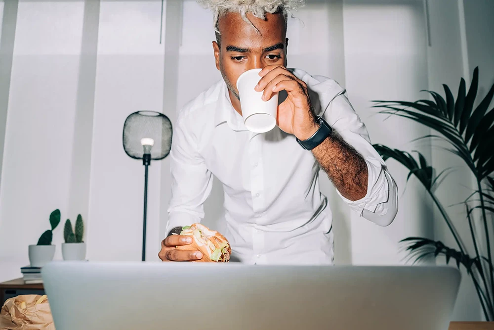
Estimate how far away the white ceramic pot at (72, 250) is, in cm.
230.1
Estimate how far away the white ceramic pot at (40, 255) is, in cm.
221.3
